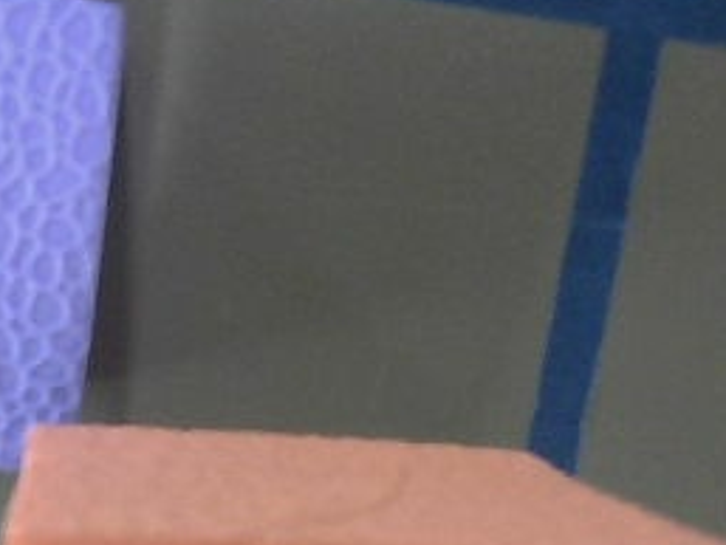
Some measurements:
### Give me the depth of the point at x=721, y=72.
23.3 cm

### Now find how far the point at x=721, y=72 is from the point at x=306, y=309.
7.9 cm

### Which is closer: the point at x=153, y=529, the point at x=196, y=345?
the point at x=153, y=529

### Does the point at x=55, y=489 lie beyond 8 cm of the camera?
yes

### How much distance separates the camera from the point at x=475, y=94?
22.6 cm

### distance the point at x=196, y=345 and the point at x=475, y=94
6.2 cm

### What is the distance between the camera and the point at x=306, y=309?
22.4 cm

